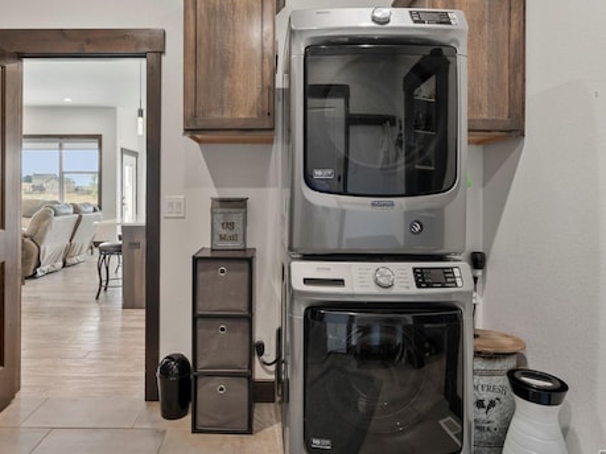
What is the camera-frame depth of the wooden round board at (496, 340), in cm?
190.7
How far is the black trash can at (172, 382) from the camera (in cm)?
229.9
